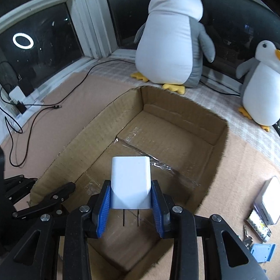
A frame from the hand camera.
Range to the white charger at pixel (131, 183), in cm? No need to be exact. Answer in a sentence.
The z-distance from the camera to the white charger at pixel (131, 183) is 10 cm.
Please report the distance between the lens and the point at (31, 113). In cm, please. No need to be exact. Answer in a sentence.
From the lens, the point at (31, 113) is about 32 cm away.
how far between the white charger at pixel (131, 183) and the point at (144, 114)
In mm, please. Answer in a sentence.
Taking depth into account, the white charger at pixel (131, 183) and the point at (144, 114) are 177 mm apart.
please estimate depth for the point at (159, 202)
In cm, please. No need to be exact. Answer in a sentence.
The point at (159, 202) is at a depth of 8 cm.
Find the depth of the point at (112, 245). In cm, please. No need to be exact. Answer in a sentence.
Looking through the camera, the point at (112, 245) is about 13 cm away.
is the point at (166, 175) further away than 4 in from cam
yes
